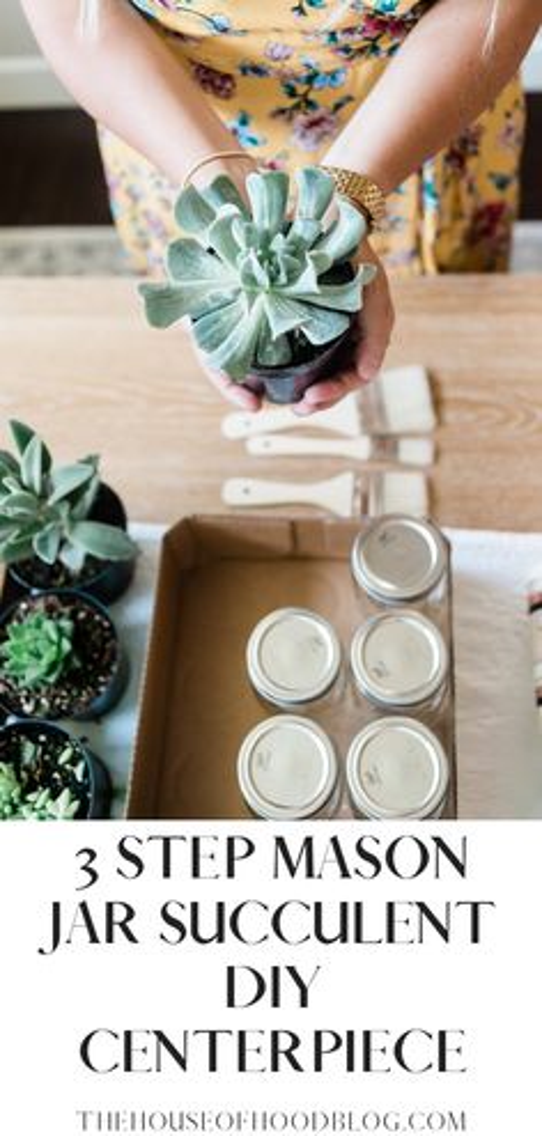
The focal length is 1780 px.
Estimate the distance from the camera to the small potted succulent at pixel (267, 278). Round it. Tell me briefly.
Maybe 4 feet.
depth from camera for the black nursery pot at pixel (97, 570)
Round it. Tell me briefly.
About 4 feet from the camera.
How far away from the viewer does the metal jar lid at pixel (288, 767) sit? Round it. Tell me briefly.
4 feet.
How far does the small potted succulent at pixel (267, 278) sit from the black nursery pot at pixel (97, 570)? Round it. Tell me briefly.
They're about 1 foot apart.
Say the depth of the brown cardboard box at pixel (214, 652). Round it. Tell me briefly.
Roughly 4 feet from the viewpoint.
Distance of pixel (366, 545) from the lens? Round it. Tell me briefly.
Close to 4 feet.
